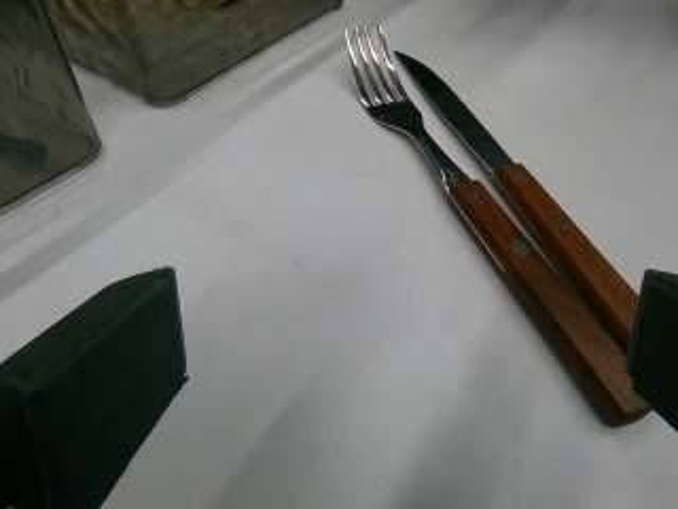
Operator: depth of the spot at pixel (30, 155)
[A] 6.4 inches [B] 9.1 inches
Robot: A
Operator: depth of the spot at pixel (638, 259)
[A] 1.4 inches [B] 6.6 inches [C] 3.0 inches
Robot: B
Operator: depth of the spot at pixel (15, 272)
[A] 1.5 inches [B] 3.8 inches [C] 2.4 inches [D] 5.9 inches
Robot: D
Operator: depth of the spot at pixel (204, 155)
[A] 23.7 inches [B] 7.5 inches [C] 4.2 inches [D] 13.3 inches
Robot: B
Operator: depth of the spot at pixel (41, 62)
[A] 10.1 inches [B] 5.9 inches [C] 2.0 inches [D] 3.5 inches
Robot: B
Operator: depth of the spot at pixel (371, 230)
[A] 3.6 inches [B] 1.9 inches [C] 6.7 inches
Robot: C
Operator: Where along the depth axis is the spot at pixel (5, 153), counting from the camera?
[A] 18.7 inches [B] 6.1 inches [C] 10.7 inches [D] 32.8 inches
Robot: B
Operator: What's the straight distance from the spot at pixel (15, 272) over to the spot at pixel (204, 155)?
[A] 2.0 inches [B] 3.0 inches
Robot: B
